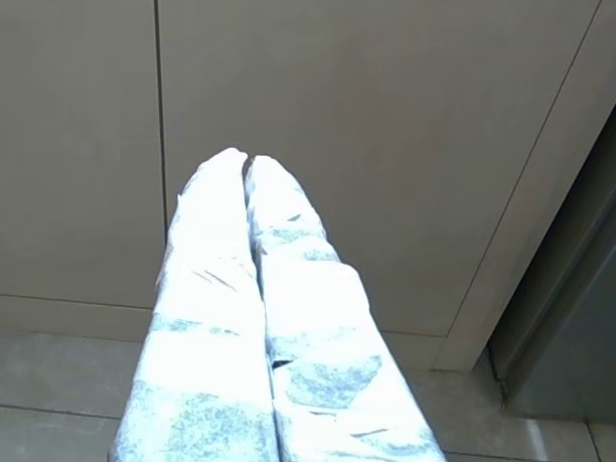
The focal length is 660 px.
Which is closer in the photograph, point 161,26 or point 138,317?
point 161,26

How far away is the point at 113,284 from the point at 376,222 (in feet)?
1.473

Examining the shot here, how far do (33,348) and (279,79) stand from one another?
73.1 cm

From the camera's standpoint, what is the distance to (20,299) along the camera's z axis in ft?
3.646

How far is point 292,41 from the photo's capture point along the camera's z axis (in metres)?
0.754

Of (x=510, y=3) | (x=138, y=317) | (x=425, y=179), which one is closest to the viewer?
(x=510, y=3)

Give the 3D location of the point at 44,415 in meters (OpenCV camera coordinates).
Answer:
(-0.454, 0.320, 1.074)

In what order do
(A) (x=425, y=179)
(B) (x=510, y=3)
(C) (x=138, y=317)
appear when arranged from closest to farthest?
(B) (x=510, y=3) < (A) (x=425, y=179) < (C) (x=138, y=317)

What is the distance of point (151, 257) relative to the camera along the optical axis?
1021mm

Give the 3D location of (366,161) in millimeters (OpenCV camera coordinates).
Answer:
(72, -91, 879)

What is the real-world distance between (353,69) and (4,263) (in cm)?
66.5

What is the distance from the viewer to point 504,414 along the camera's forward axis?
1.177m

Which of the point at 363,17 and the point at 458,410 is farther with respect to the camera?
the point at 458,410

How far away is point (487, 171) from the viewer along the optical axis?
89.3 cm

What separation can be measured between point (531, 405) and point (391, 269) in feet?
1.098

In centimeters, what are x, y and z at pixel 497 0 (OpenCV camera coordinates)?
(19.4, -24.2, 72.4)

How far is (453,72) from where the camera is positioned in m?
0.787

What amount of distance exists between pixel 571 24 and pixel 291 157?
0.340 m

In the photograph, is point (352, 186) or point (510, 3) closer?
point (510, 3)

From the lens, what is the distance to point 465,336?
1.146 m

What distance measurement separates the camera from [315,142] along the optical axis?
857mm

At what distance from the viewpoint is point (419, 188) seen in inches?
35.96

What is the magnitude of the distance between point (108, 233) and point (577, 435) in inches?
32.68
